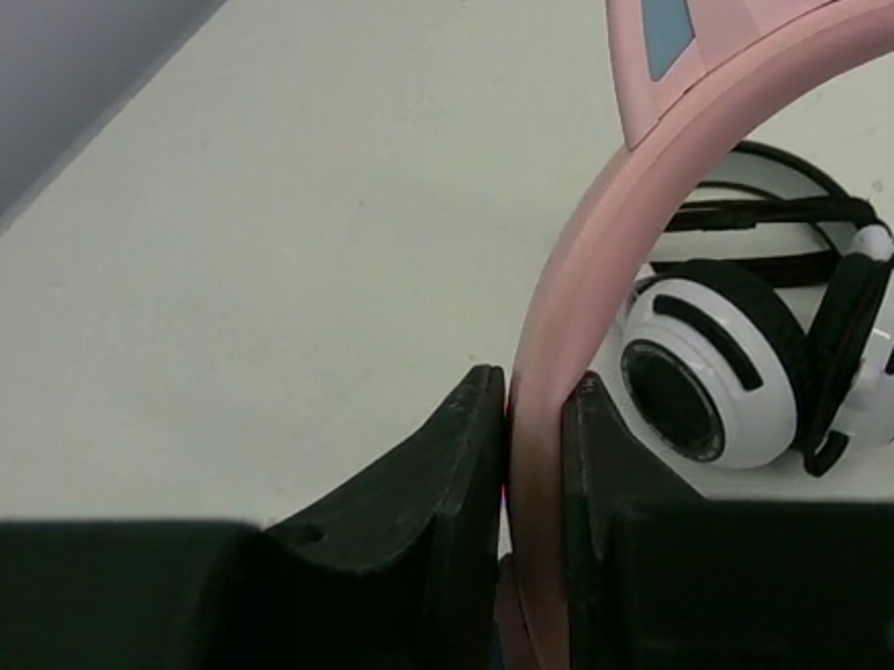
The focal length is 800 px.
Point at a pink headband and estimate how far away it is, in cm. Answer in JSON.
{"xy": [766, 33], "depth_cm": 12.9}
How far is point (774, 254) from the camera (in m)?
0.466
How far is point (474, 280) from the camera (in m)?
0.453
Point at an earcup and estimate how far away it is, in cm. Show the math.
Pixel: (733, 282)
Edge pixels: (706, 259), (809, 397)
Span in pixels = √((809 - 706)² + (397 - 259)²) = 172 px
Real span ≈ 7.5 cm
Distance from the camera = focal length × real span / span in pixels = 800 × 7.5 / 172 = 34.9 cm
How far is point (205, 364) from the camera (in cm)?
42.0
